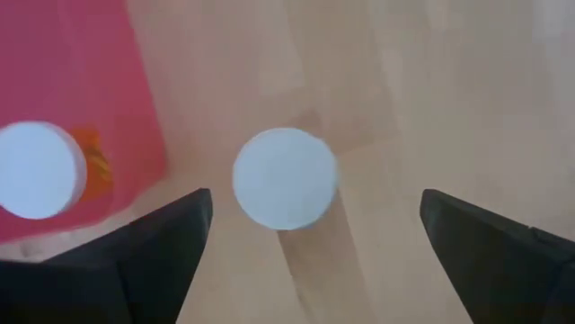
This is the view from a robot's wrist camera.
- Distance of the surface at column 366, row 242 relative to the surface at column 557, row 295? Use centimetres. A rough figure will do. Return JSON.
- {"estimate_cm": 14}
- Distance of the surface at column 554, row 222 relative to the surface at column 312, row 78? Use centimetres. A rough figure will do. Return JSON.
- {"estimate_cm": 18}
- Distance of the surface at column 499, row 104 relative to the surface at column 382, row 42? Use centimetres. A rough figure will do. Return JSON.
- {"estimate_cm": 8}
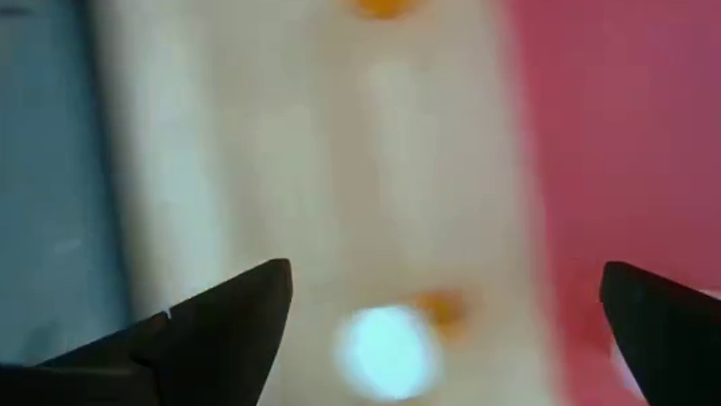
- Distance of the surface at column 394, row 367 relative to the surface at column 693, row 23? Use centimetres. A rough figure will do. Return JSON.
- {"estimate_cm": 23}
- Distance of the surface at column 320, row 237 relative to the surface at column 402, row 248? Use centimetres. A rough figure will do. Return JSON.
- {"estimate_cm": 6}
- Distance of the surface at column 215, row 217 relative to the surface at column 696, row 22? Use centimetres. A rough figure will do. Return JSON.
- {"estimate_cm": 33}
